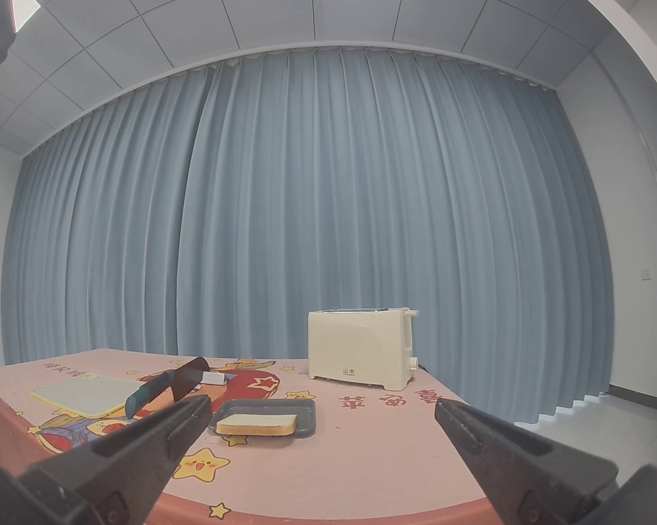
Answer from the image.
If I'm looking through this camera, how far away is the surface at x=467, y=93? Tell me briefly. -> Depth: 125 cm.
How far does the surface at x=325, y=225 lie from the point of view of this shot? Tell me briefly. -> About 103 cm from the camera.
In terms of depth, which comes first from the camera: the surface at x=222, y=478 or the surface at x=232, y=226? Tell me briefly. -> The surface at x=222, y=478, it seems.
how far away is the surface at x=260, y=259 from the camera in this shot
Answer in a sentence. -> It's 102 cm away.
Depth to the surface at x=285, y=428, please. Tell me briefly. -> Close to 24 cm.
